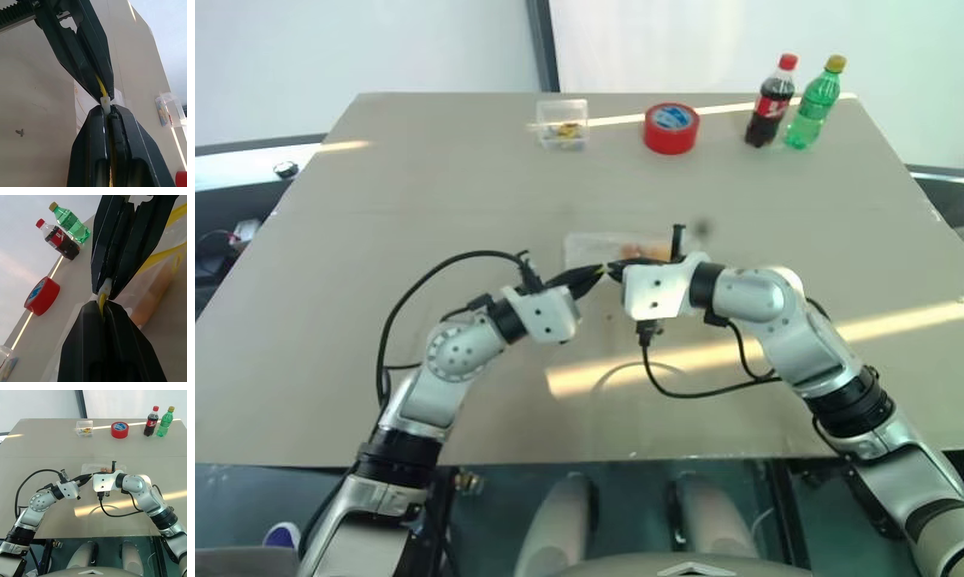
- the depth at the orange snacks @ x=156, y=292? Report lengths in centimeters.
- 19.2 centimeters
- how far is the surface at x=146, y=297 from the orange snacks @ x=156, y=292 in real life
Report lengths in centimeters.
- 1.2 centimeters
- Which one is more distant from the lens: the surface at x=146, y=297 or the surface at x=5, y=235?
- the surface at x=5, y=235
